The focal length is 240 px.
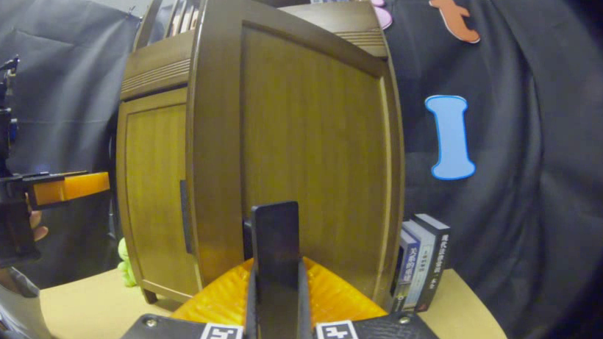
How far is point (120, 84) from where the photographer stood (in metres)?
0.653

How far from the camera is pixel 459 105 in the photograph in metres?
0.621

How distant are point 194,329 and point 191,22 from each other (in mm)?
914

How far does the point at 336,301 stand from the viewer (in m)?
0.090

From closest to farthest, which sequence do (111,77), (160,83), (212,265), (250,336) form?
(250,336), (212,265), (160,83), (111,77)

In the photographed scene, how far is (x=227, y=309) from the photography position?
81 millimetres

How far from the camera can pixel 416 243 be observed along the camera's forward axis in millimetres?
440

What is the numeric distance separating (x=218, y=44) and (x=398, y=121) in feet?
0.826

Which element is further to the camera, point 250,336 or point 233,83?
point 233,83

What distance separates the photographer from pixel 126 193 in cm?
37.0

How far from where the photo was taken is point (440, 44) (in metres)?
0.618

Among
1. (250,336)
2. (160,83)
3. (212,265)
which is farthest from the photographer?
(160,83)

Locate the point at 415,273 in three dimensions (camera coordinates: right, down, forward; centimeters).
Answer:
(26.6, 26.5, 44.5)

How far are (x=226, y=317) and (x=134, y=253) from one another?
1.498 ft

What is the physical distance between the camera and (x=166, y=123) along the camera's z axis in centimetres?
35.4

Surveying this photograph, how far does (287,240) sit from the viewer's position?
0.130m

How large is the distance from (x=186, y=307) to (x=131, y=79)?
1.683ft

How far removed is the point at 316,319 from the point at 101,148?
92.8 centimetres

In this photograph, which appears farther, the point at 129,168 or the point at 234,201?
the point at 129,168

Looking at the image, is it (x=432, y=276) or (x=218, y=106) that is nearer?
(x=218, y=106)

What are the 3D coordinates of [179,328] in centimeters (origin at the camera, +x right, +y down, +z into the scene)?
(-4.0, 6.3, 5.6)

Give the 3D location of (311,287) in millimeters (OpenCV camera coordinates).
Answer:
(7, 68, 106)

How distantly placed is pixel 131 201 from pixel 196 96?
369 millimetres
